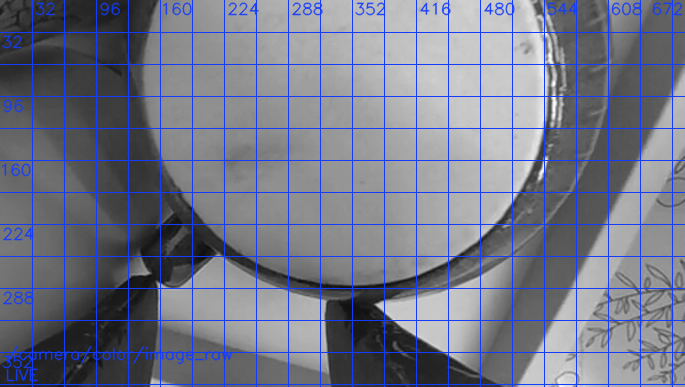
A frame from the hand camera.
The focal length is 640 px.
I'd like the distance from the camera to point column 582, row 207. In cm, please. Approximately 15.7 cm.
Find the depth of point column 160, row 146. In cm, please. The depth is 11.5 cm.
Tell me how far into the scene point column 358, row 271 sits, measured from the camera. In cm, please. I'd say 11.4 cm.
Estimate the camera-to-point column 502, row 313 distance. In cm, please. Looks like 18.1 cm.
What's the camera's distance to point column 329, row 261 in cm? Roughly 11.4 cm from the viewpoint.
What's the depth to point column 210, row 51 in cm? Estimated at 10.6 cm.
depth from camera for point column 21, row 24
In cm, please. About 10.2 cm.
